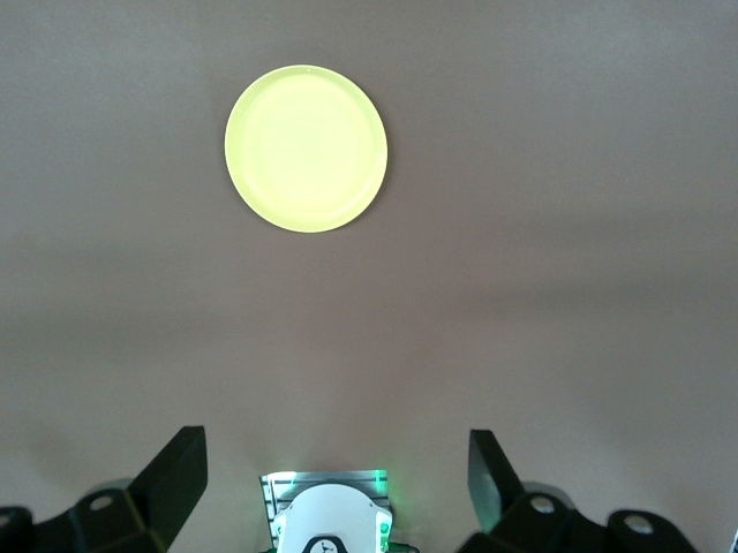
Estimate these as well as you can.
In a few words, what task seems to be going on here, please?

Possibly approaching a plate to pick it up

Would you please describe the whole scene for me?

A round, pale yellow-green plate rests on a plain greyish surface. At the bottom edge are two black gripper fingers with round metal fasteners, and between them is a white device with a greenish glow.

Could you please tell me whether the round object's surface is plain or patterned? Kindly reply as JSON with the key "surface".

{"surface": "plain"}

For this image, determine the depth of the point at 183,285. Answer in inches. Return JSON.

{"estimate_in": 22.8}

